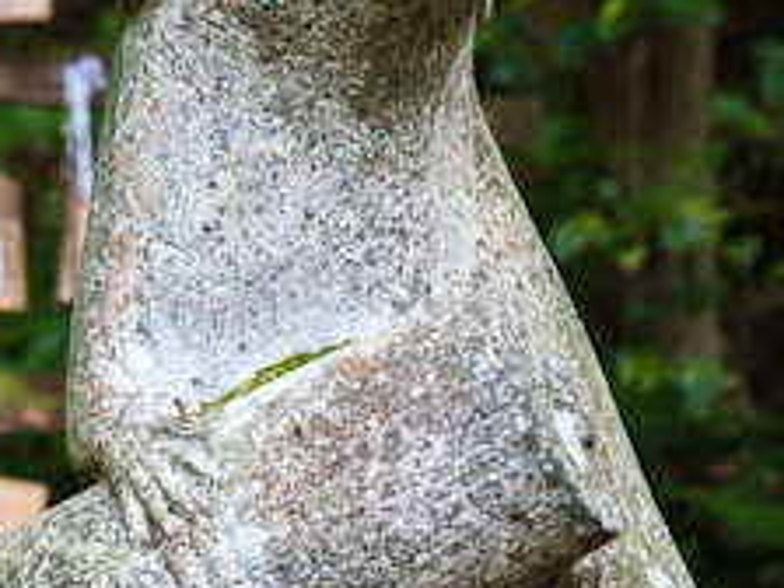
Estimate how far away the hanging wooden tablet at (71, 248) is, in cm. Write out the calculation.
Endpoints: (74, 178), (62, 306)
True size: about 20.7 cm
Size in the image = sqrt((74 - 62)^2 + (306 - 178)^2) = 129 px
Focal length: about 2230 px
Depth = focal length * true size / size in the image = 2230 * 20.7 / 129 = 357.8 cm
